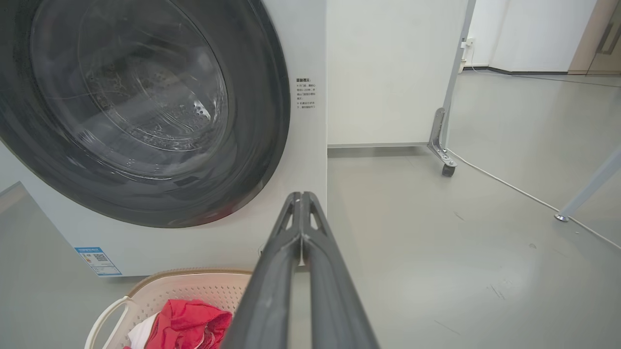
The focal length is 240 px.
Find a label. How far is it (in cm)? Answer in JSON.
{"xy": [304, 86], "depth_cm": 38.4}
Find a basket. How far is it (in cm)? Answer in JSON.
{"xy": [214, 286], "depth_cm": 51.3}
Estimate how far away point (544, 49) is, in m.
2.42
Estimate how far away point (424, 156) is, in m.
1.17
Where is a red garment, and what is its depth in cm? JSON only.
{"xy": [190, 325], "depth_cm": 45.8}
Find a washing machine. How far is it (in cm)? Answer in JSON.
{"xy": [162, 91], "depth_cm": 41.5}
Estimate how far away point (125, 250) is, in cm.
55.2
